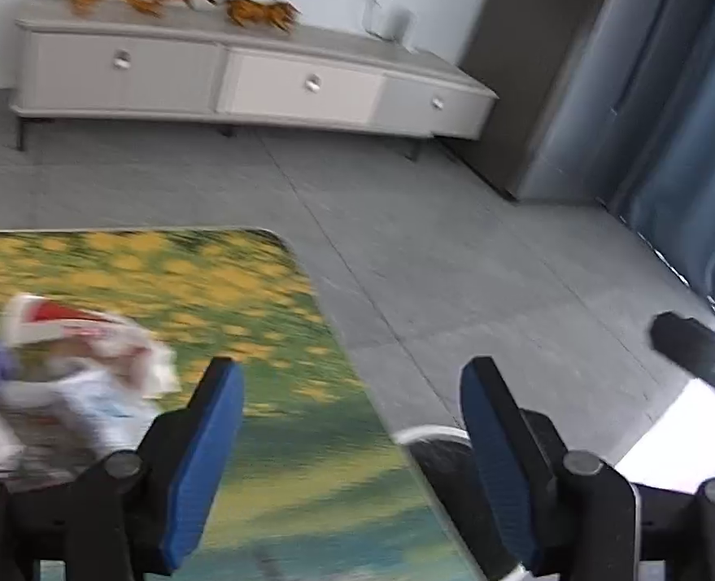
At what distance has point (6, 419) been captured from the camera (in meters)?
0.25

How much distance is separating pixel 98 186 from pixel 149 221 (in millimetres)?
210

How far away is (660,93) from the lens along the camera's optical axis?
197.9cm

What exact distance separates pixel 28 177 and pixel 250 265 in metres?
1.08

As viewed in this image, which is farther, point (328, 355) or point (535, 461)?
point (328, 355)

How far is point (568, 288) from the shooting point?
1668 millimetres

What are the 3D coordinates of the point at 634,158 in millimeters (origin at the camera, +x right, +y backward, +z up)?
(1449, -2246, 652)

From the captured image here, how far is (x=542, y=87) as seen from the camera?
1790 mm

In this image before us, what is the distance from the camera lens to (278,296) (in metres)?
0.46

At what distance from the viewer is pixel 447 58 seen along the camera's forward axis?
6.904ft

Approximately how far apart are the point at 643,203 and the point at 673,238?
249 millimetres

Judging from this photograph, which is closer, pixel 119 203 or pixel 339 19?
pixel 119 203

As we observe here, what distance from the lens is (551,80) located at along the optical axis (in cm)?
175.1

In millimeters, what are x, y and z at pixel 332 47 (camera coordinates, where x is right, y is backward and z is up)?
(-86, -1563, 825)

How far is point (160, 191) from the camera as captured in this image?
51.80 inches

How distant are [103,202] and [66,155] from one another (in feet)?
0.92

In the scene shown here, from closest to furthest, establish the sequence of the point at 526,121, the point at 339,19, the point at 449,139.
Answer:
the point at 339,19 → the point at 526,121 → the point at 449,139

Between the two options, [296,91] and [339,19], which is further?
[339,19]

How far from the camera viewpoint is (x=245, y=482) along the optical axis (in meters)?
0.31

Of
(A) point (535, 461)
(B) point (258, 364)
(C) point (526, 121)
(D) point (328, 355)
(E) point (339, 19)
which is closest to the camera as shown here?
(A) point (535, 461)

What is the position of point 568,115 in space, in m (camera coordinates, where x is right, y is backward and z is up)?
(0.860, -1.801, 0.686)

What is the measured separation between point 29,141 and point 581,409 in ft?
5.84

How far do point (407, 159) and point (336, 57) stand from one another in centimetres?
63.0
